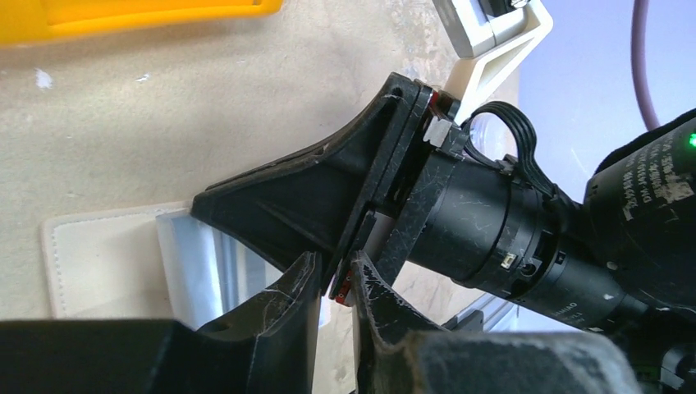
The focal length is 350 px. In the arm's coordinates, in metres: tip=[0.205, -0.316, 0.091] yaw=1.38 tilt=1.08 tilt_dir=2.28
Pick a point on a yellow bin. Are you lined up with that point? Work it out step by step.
Yellow bin: pixel (34, 20)
Where the gripper would land if lowered straight down: (288, 250)
Offset right in the picture: about -0.086 m
Offset up in the picture: about 0.082 m
Picture right, in the arm's axes = (cos(yaw), sin(yaw)) = (cos(1.38), sin(1.38)) = (0.190, 0.982)
Picture up, in the arm's axes = (-sin(yaw), cos(yaw)) = (-0.982, 0.190)
Move = offset right * picture right + offset up * picture up = -0.086 * (0.190, 0.982) + 0.082 * (-0.982, 0.190) = (-0.097, -0.069) m
Target = tip + move = (0.205, -0.316) + (-0.097, -0.069) = (0.108, -0.385) m
Distance to move = sqrt((-0.097)^2 + (-0.069)^2) = 0.119 m
Lined up (within 0.02 m)? 0.119 >= 0.02, so no
